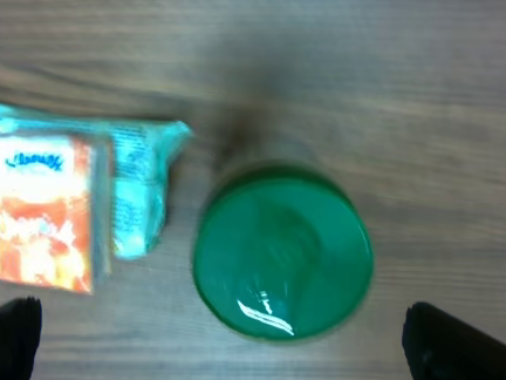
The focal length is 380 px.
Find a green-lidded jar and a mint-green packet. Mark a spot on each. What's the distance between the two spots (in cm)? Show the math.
Green-lidded jar: pixel (282, 253), depth ≈ 13.2 cm
Mint-green packet: pixel (148, 140), depth ≈ 18.8 cm
Difference in the image plane ≈ 7.4 cm
Depth difference = 18.8 - 13.2 = 5.6 cm
Straight-line distance = sqrt(difference in the image plane^2 + depth difference^2) = sqrt(7.4^2 + 5.6^2) = 9.3 cm
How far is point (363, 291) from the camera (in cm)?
13.2
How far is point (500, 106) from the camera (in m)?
0.194
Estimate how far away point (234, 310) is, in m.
0.141
